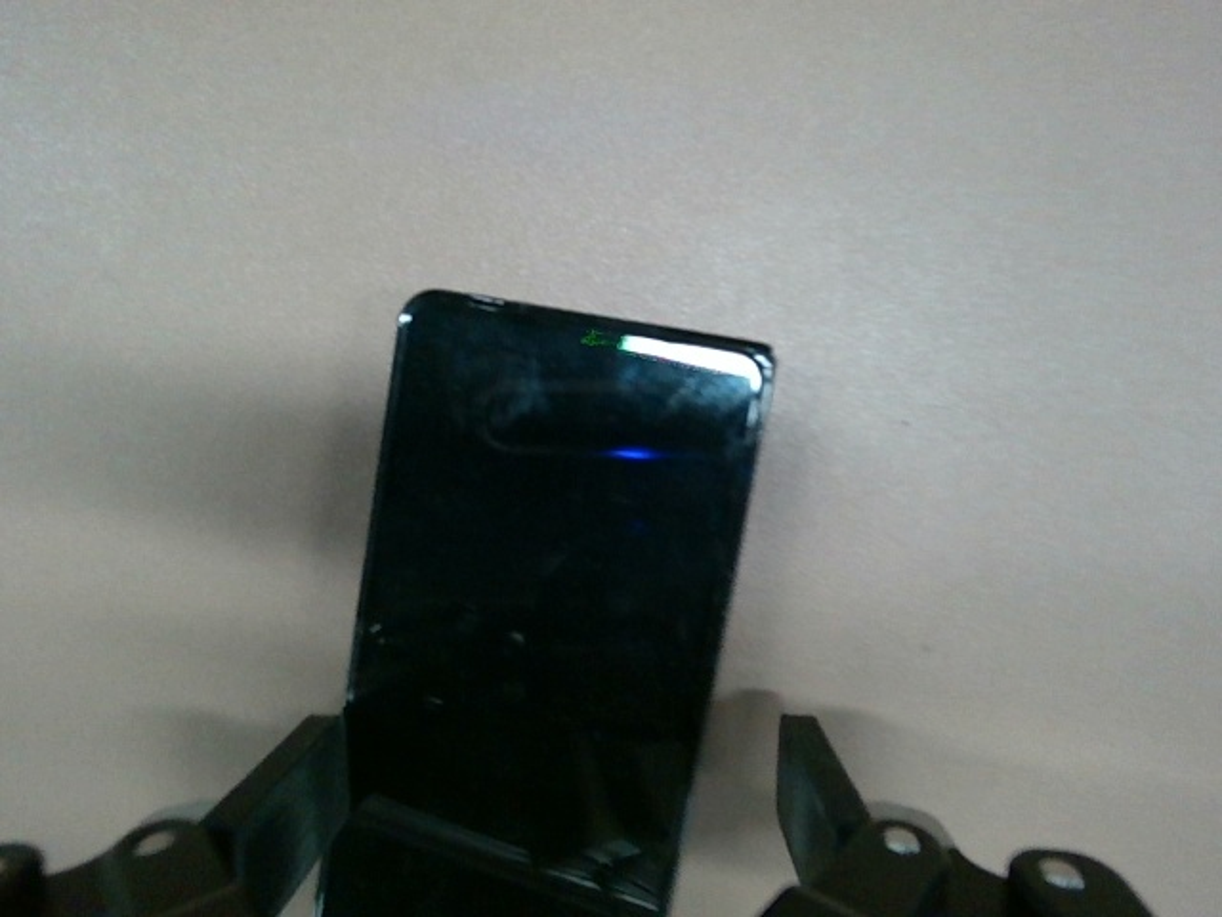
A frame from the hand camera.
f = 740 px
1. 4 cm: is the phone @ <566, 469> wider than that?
Yes
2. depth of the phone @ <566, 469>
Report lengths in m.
0.135
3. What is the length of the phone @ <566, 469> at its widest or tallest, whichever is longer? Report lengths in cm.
10.5
